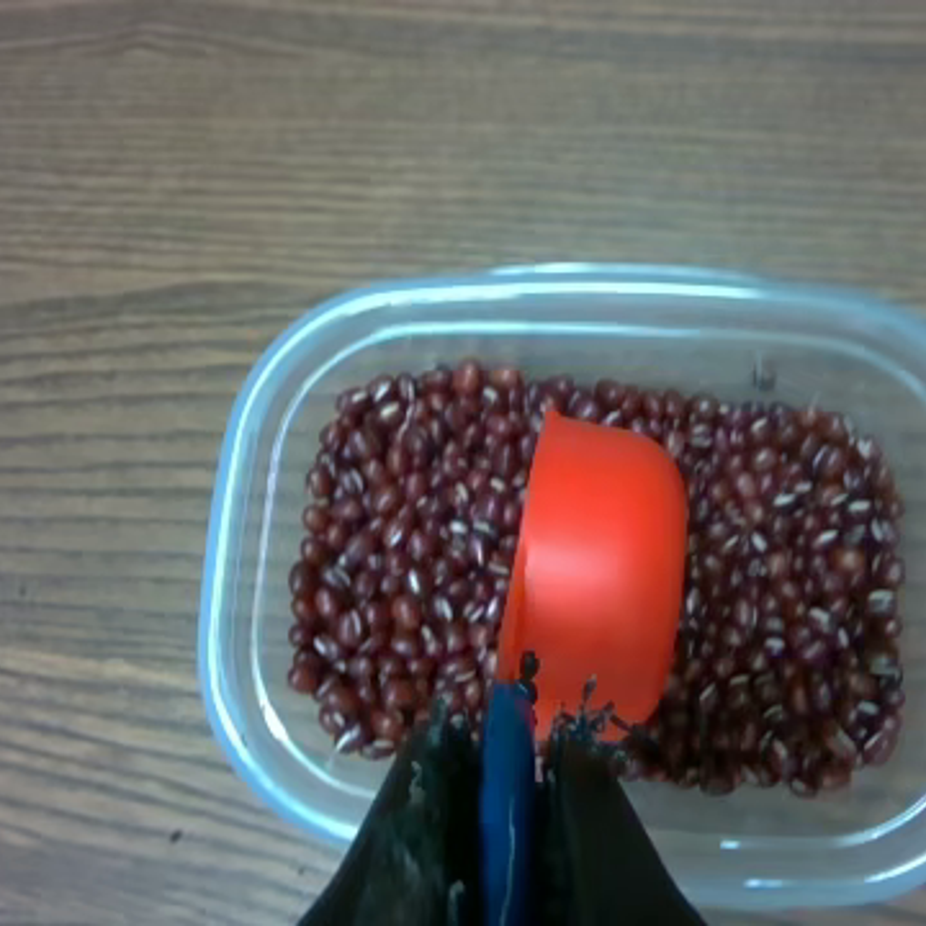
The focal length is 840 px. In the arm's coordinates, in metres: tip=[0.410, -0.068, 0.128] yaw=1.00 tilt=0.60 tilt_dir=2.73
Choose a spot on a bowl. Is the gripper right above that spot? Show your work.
Bowl: at (731, 335)
Going straight down, the gripper lands at: (583, 669)
Gap right in the image ≈ 0.034 m
Gap up in the image ≈ 0.072 m
Image right, in the arm's axes = (cos(yaw), sin(yaw)) = (cos(1.00), sin(1.00)) = (0.540, 0.841)
Image up, in the arm's axes = (-sin(yaw), cos(yaw)) = (-0.841, 0.540)
Move = gap right × image right + gap up × image up = 0.034 × (0.540, 0.841) + 0.072 × (-0.841, 0.540) = (-0.042, 0.067) m
New position = tip + move = (0.410, -0.068) + (-0.042, 0.067) = (0.368, -0.001) m
Distance to move = √((-0.042)² + 0.067²) = 0.079 m
Lined up (within 0.02 m)? 0.079 ≥ 0.02, so no
